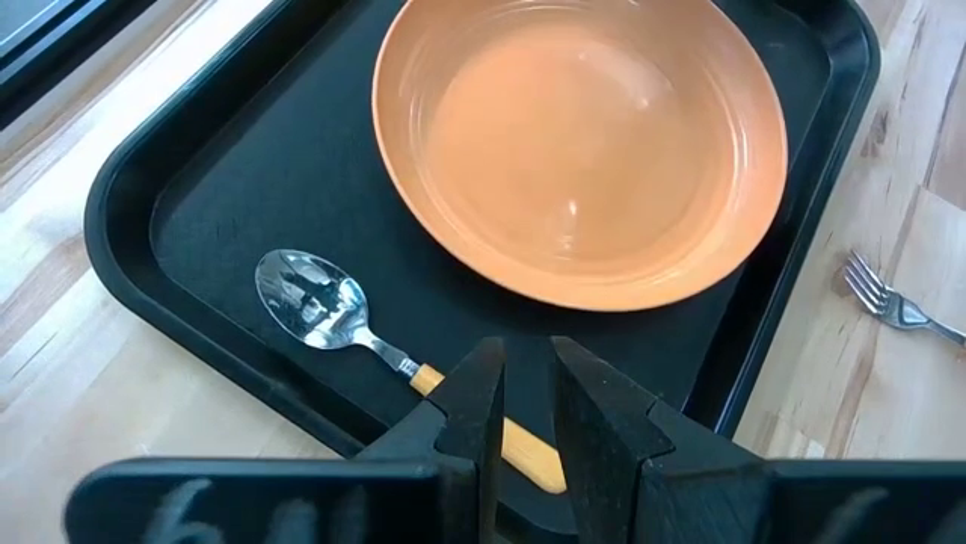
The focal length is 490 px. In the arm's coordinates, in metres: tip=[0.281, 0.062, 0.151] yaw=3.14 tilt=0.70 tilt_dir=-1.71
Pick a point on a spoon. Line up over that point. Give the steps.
Spoon: at (313, 296)
Where the gripper would land: (472, 415)
Gap right in the image ~ -0.084 m
Gap up in the image ~ 0.057 m
Image right, in the arm's axes = (cos(yaw), sin(yaw)) = (cos(3.14), sin(3.14)) = (-1.000, 0.002)
Image up, in the arm's axes = (-sin(yaw), cos(yaw)) = (-0.002, -1.000)
Move = gap right * image right + gap up * image up = -0.084 * (-1.000, 0.002) + 0.057 * (-0.002, -1.000) = (0.084, -0.057) m
New position = tip + move = (0.281, 0.062) + (0.084, -0.057) = (0.365, 0.005) m
Distance to move = sqrt(0.084**2 + (-0.057)**2) = 0.102 m
Already lined up (within 0.02 m)? 0.102 >= 0.02, so no
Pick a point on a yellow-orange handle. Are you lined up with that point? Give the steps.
Yellow-orange handle: at (532, 455)
Where the gripper would land: (472, 415)
Gap right in the image ~ 0.031 m
Gap up in the image ~ -0.021 m
Image right, in the arm's axes = (cos(yaw), sin(yaw)) = (cos(3.14), sin(3.14)) = (-1.000, 0.002)
Image up, in the arm's axes = (-sin(yaw), cos(yaw)) = (-0.002, -1.000)
Move = gap right * image right + gap up * image up = 0.031 * (-1.000, 0.002) + (-0.021) * (-0.002, -1.000) = (-0.031, 0.021) m
New position = tip + move = (0.281, 0.062) + (-0.031, 0.021) = (0.250, 0.083) m
Distance to move = sqrt((-0.031)**2 + 0.021**2) = 0.037 m
Lined up (within 0.02 m)? 0.037 >= 0.02, so no
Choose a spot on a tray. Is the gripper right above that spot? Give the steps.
Tray: at (246, 174)
Where the gripper would land: (472, 415)
Gap right in the image ~ -0.133 m
Gap up in the image ~ 0.134 m
Image right, in the arm's axes = (cos(yaw), sin(yaw)) = (cos(3.14), sin(3.14)) = (-1.000, 0.002)
Image up, in the arm's axes = (-sin(yaw), cos(yaw)) = (-0.002, -1.000)
Move = gap right * image right + gap up * image up = -0.133 * (-1.000, 0.002) + 0.134 * (-0.002, -1.000) = (0.133, -0.134) m
New position = tip + move = (0.281, 0.062) + (0.133, -0.134) = (0.414, -0.072) m
Distance to move = sqrt(0.133**2 + (-0.134)**2) = 0.189 m
Lined up (within 0.02 m)? 0.189 >= 0.02, so no
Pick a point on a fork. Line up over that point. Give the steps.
Fork: at (886, 304)
Where the gripper would land: (472, 415)
Gap right in the image ~ 0.269 m
Gap up in the image ~ 0.069 m
Image right, in the arm's axes = (cos(yaw), sin(yaw)) = (cos(3.14), sin(3.14)) = (-1.000, 0.002)
Image up, in the arm's axes = (-sin(yaw), cos(yaw)) = (-0.002, -1.000)
Move = gap right * image right + gap up * image up = 0.269 * (-1.000, 0.002) + 0.069 * (-0.002, -1.000) = (-0.269, -0.068) m
New position = tip + move = (0.281, 0.062) + (-0.269, -0.068) = (0.012, -0.006) m
Distance to move = sqrt((-0.269)**2 + (-0.068)**2) = 0.277 m
Already lined up (within 0.02 m)? 0.277 >= 0.02, so no
